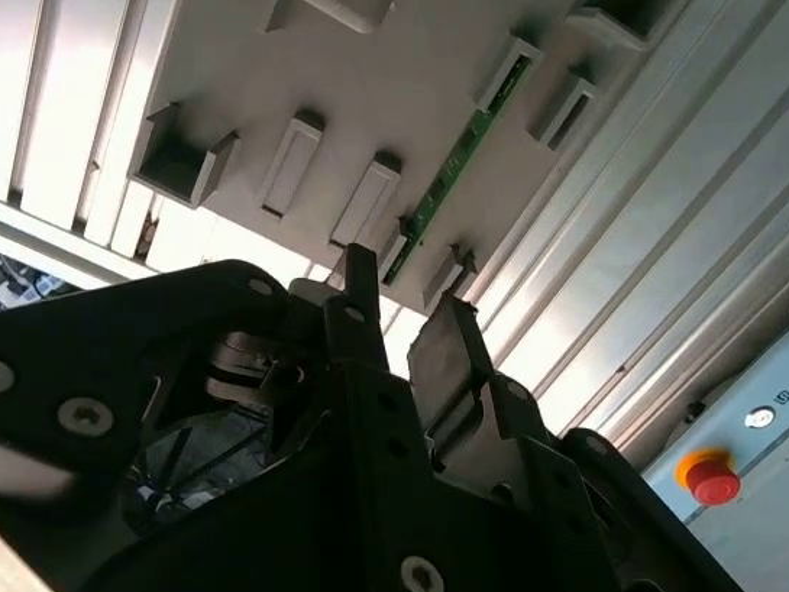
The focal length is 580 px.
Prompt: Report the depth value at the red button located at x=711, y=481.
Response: about 14.0 in

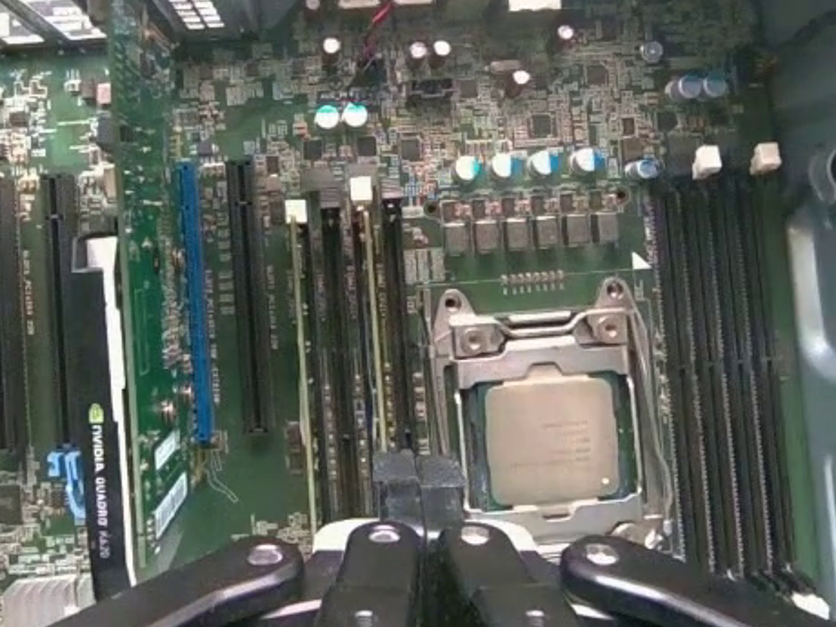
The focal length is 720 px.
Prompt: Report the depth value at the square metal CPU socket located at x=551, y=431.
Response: about 9.3 in

